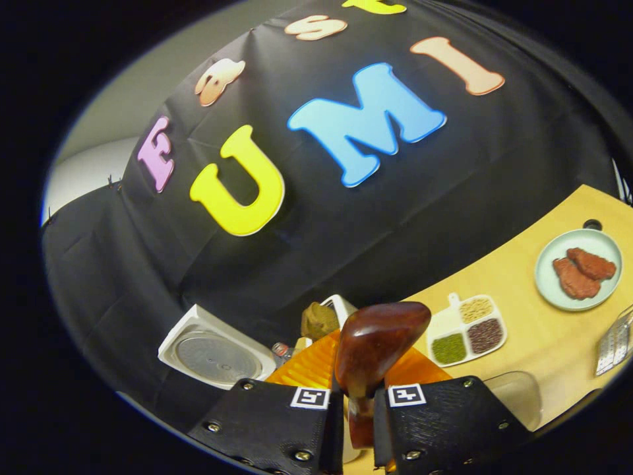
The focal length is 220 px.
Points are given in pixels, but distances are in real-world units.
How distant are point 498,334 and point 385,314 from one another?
363mm

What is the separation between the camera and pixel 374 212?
536mm

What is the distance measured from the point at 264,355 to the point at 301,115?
64.9 centimetres

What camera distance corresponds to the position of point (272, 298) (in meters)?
0.726

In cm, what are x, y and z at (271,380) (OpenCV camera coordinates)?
(-2.6, 7.6, 7.7)

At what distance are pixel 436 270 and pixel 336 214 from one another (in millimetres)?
345

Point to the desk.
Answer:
[552,336]

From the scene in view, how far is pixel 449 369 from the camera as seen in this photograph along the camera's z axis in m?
0.256

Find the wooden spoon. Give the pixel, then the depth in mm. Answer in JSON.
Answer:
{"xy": [375, 347], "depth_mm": 60}

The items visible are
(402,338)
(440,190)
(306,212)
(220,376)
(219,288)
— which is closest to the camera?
(402,338)

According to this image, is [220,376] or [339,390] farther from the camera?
[220,376]

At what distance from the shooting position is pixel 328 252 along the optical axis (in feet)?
1.999

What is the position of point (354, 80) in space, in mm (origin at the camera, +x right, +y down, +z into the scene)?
(73, -479, 414)

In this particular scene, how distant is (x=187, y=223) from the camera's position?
0.704 metres

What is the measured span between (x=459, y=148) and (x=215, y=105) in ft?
2.548

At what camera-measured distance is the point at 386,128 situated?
0.449 m

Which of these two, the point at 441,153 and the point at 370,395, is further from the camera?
the point at 441,153

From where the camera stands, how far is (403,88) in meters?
0.389

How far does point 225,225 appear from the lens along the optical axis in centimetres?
65.1
